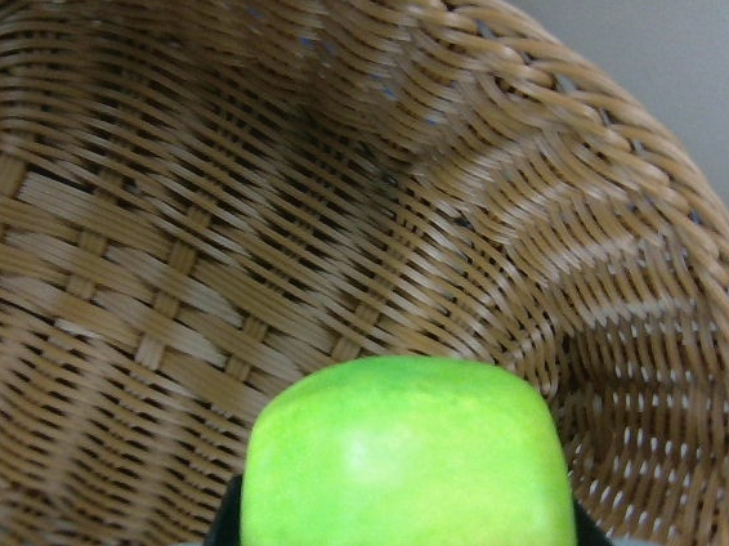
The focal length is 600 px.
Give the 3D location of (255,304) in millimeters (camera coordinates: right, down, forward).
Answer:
(-39, 11, 213)

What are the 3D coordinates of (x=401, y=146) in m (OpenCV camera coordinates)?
(0.012, -0.043, 0.204)

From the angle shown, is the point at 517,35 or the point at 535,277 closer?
the point at 517,35

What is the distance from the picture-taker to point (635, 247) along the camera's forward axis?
181 millimetres

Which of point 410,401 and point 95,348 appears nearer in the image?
point 410,401

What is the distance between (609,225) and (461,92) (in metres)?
0.060

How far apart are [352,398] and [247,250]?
0.329 ft

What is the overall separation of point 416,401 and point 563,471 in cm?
3.6

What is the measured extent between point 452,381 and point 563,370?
0.108 meters

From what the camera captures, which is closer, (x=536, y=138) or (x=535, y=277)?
(x=536, y=138)

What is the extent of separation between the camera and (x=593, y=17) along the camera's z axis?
21.9 centimetres

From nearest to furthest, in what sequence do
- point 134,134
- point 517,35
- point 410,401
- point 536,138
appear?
point 410,401 → point 517,35 → point 536,138 → point 134,134

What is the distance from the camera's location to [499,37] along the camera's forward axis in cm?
15.5

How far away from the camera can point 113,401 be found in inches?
8.44

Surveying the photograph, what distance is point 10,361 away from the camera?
0.680 ft

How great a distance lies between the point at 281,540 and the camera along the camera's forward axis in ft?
0.378

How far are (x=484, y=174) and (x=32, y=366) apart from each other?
0.560 ft

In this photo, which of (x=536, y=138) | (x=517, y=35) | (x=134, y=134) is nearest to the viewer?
(x=517, y=35)

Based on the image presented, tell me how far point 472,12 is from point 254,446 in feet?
0.387

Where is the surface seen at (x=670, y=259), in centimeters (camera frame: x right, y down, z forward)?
(8.8, -0.4, 17.4)

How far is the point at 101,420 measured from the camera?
0.213m

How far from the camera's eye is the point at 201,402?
0.218 m

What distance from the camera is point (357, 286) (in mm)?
218
